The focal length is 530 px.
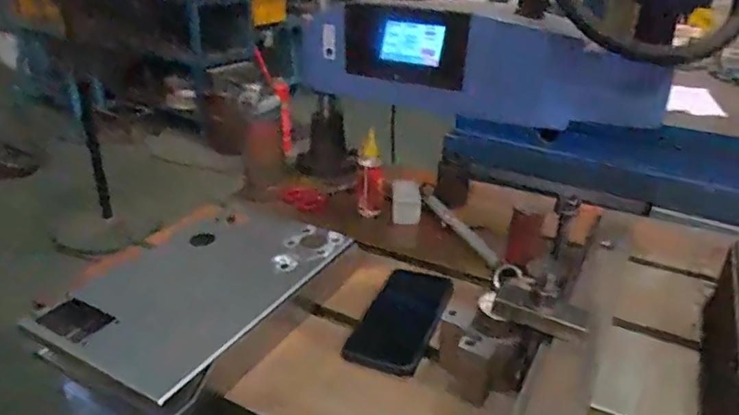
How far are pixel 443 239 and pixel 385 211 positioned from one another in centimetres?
10.8

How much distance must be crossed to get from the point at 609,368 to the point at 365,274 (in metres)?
0.293

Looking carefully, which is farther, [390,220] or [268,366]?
[390,220]

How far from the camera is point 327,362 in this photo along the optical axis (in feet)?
1.782

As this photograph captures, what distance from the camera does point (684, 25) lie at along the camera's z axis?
0.617 metres

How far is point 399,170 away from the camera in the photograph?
1135mm

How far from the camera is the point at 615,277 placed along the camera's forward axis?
0.598m

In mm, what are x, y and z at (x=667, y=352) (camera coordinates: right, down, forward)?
(307, 149, 549)

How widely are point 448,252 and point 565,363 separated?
345mm

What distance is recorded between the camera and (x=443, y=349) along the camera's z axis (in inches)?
21.13

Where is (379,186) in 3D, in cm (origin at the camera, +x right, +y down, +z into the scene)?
(1.5, -3.2, 81.9)

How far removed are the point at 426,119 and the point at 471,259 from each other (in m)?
0.452

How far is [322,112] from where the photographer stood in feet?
3.290

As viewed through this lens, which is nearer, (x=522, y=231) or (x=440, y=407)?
(x=440, y=407)

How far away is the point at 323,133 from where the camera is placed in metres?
1.019

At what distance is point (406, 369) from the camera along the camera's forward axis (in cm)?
53.0

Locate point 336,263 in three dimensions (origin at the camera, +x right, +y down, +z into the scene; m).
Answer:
(-0.039, 0.068, 0.639)

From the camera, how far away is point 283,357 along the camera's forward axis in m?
0.548

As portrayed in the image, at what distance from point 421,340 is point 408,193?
30.8 centimetres

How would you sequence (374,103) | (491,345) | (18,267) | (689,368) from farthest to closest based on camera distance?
(374,103) > (18,267) > (689,368) > (491,345)

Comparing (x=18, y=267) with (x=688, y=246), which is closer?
(x=688, y=246)

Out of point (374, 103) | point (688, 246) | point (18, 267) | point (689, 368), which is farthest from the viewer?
point (374, 103)
